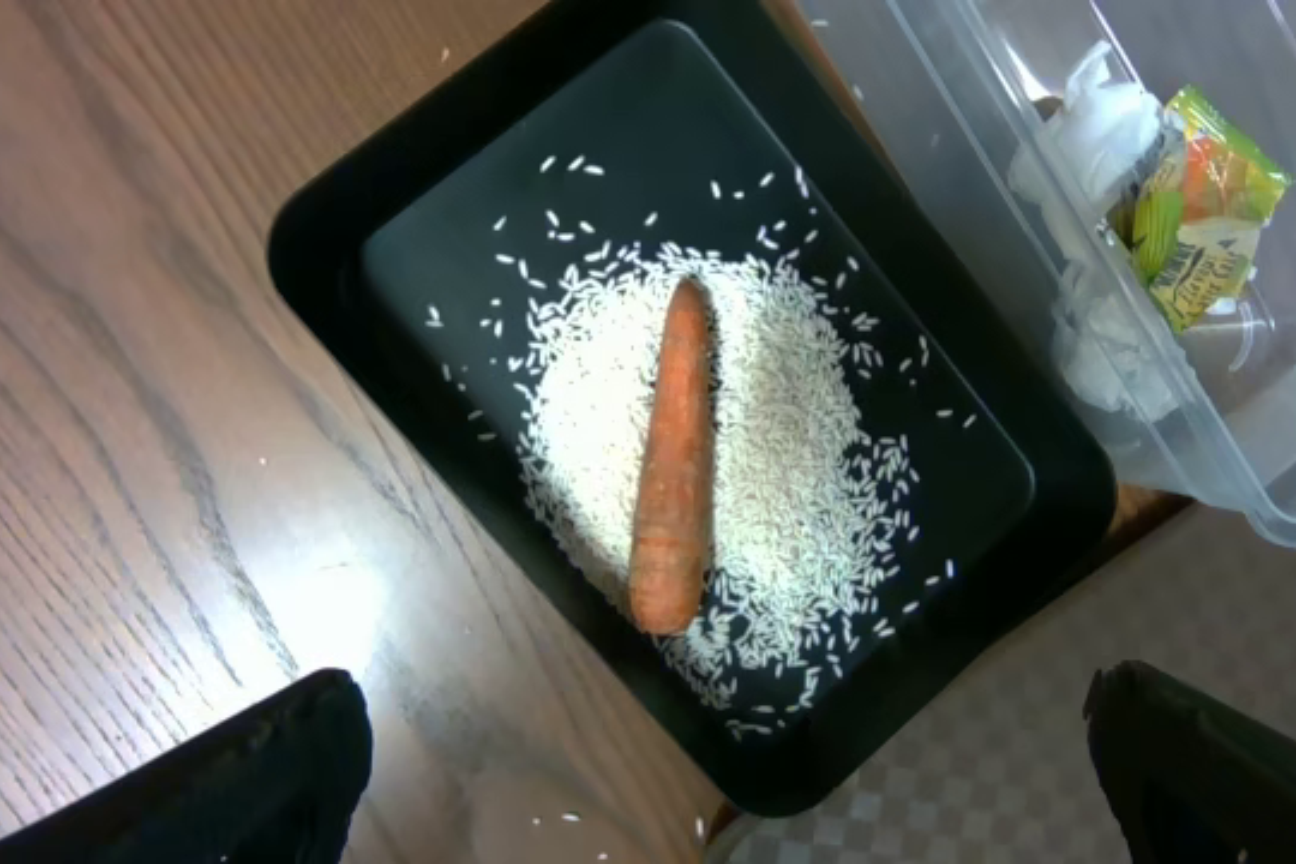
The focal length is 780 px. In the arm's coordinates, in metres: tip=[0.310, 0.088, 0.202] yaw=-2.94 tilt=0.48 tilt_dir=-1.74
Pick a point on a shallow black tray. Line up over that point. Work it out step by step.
Shallow black tray: pixel (334, 217)
Going straight down, the gripper lands at: (620, 515)
Error right in the picture ≈ -0.098 m
Error up in the picture ≈ 0.105 m
Picture right, in the arm's axes = (cos(yaw), sin(yaw)) = (cos(-2.94), sin(-2.94)) = (-0.980, -0.200)
Picture up, in the arm's axes = (-sin(yaw), cos(yaw)) = (0.200, -0.980)
Move = error right × picture right + error up × picture up = -0.098 × (-0.980, -0.200) + 0.105 × (0.200, -0.980) = (0.117, -0.083) m
New position = tip + move = (0.310, 0.088) + (0.117, -0.083) = (0.427, 0.005) m
Distance to move = √(0.117² + (-0.083)²) = 0.143 m
Lined up before the move (within 0.02 m)? 0.143 ≥ 0.02, so no
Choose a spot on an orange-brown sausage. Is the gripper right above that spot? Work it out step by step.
Orange-brown sausage: pixel (670, 457)
Going straight down, the gripper lands at: (620, 515)
Error right in the picture ≈ 0.017 m
Error up in the picture ≈ 0.023 m
Picture right, in the arm's axes = (cos(yaw), sin(yaw)) = (cos(-2.94), sin(-2.94)) = (-0.980, -0.200)
Picture up, in the arm's axes = (-sin(yaw), cos(yaw)) = (0.200, -0.980)
Move = error right × picture right + error up × picture up = 0.017 × (-0.980, -0.200) + 0.023 × (0.200, -0.980) = (-0.012, -0.026) m
New position = tip + move = (0.310, 0.088) + (-0.012, -0.026) = (0.298, 0.062) m
Distance to move = √((-0.012)² + (-0.026)²) = 0.029 m
Lined up (within 0.02 m)? 0.029 ≥ 0.02, so no
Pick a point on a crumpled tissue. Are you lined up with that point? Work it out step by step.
Crumpled tissue: pixel (1102, 337)
Going straight down, the gripper lands at: (620, 515)
Error right in the picture ≈ 0.158 m
Error up in the picture ≈ 0.066 m
Picture right, in the arm's axes = (cos(yaw), sin(yaw)) = (cos(-2.94), sin(-2.94)) = (-0.980, -0.200)
Picture up, in the arm's axes = (-sin(yaw), cos(yaw)) = (0.200, -0.980)
Move = error right × picture right + error up × picture up = 0.158 × (-0.980, -0.200) + 0.066 × (0.200, -0.980) = (-0.142, -0.096) m
New position = tip + move = (0.310, 0.088) + (-0.142, -0.096) = (0.168, -0.008) m
Distance to move = √((-0.142)² + (-0.096)²) = 0.171 m
Lined up (within 0.02 m)? 0.171 ≥ 0.02, so no
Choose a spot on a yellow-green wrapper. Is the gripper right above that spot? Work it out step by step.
Yellow-green wrapper: pixel (1203, 205)
Going straight down, the gripper lands at: (620, 515)
Error right in the picture ≈ 0.208 m
Error up in the picture ≈ 0.117 m
Picture right, in the arm's axes = (cos(yaw), sin(yaw)) = (cos(-2.94), sin(-2.94)) = (-0.980, -0.200)
Picture up, in the arm's axes = (-sin(yaw), cos(yaw)) = (0.200, -0.980)
Move = error right × picture right + error up × picture up = 0.208 × (-0.980, -0.200) + 0.117 × (0.200, -0.980) = (-0.180, -0.156) m
New position = tip + move = (0.310, 0.088) + (-0.180, -0.156) = (0.130, -0.068) m
Distance to move = √((-0.180)² + (-0.156)²) = 0.238 m
Lined up (within 0.02 m)? 0.238 ≥ 0.02, so no
